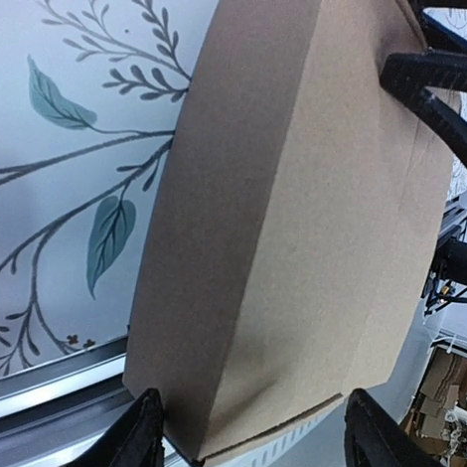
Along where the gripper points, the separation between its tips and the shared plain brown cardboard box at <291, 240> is 22 mm.
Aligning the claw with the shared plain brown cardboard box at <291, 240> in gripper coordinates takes 10 mm to the right and 46 mm up.
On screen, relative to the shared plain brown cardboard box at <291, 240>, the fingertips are lower.
